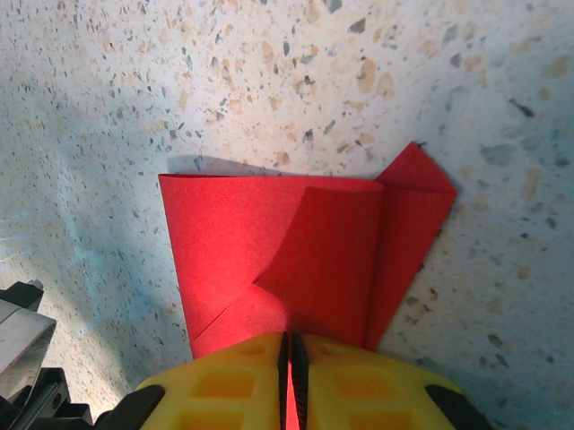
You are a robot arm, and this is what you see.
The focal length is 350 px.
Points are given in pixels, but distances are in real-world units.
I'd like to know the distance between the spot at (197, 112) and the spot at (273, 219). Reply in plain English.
It's about 3.7 cm.
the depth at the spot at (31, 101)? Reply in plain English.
Approximately 15.9 cm.
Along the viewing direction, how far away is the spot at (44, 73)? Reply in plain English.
Depth: 14.4 cm.
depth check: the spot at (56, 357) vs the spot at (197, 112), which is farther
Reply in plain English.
The more distant is the spot at (56, 357).
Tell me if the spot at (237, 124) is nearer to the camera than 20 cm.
Yes
